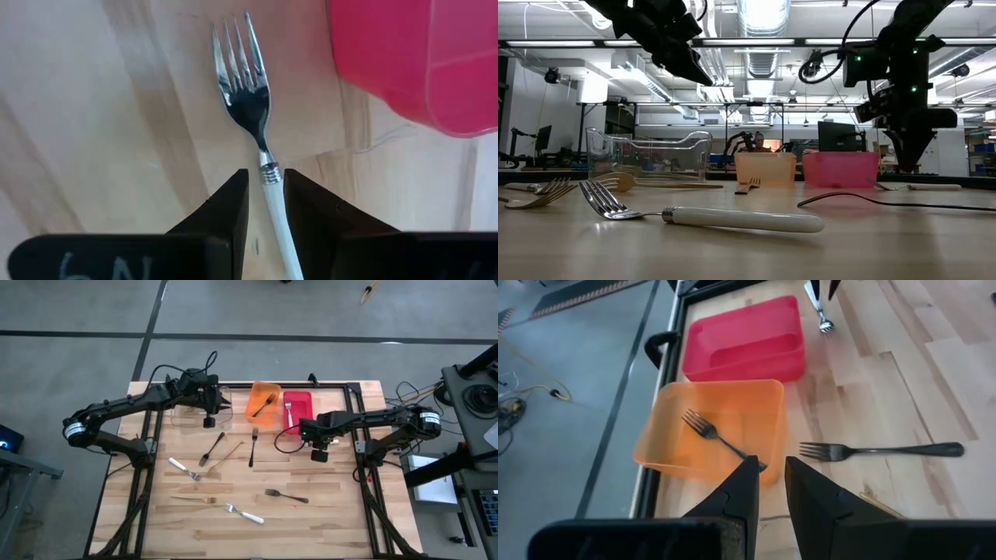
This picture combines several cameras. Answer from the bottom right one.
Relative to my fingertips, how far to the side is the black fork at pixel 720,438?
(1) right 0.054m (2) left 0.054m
(2)
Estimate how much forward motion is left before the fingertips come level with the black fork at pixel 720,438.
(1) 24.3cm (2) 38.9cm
(1)
